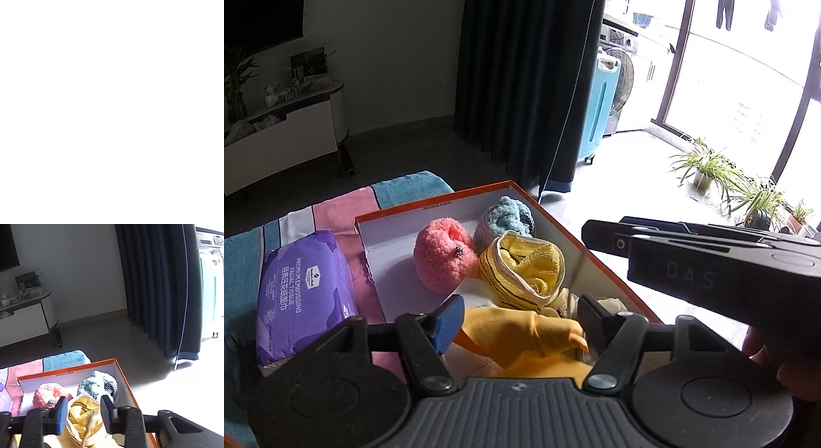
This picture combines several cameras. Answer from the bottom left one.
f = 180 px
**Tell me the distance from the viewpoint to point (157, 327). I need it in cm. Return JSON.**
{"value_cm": 127.1}

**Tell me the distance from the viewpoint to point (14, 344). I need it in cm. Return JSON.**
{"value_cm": 159.9}

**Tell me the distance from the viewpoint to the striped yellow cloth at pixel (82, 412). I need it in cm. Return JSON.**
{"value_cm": 25.6}

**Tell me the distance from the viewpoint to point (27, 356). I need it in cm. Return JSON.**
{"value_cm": 137.1}

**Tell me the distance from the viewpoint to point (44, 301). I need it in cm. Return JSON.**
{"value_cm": 127.5}

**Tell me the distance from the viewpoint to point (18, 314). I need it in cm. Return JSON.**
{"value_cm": 113.3}

